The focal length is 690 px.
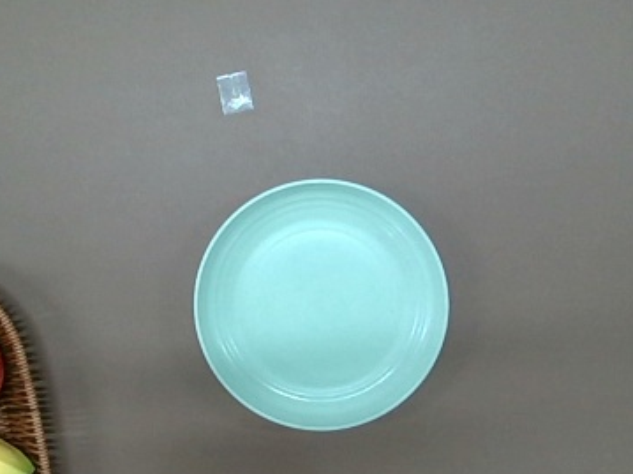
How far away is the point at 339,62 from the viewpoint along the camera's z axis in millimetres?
544

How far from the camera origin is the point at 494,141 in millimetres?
549

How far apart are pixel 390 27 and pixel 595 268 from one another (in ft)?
0.816

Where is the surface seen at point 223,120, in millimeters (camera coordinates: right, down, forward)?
(-74, -90, 544)

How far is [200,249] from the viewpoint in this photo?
0.548m

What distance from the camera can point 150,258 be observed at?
21.57 inches

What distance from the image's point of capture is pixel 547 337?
0.557 metres

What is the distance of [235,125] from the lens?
54.5cm

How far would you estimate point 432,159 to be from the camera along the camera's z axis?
549mm

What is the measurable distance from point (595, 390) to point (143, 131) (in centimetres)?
42.0

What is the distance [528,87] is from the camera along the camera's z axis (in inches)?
21.57

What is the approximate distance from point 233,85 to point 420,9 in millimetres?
154

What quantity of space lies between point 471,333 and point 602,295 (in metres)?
0.108

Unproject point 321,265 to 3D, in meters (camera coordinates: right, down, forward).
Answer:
(0.004, 0.023, 0.547)

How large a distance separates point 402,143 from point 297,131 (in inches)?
3.28

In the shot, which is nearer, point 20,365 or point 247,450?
point 20,365

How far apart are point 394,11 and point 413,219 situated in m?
0.160

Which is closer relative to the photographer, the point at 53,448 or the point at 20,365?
the point at 20,365

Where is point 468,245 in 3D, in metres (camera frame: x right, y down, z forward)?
(0.120, 0.008, 0.553)

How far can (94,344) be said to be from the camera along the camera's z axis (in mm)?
550
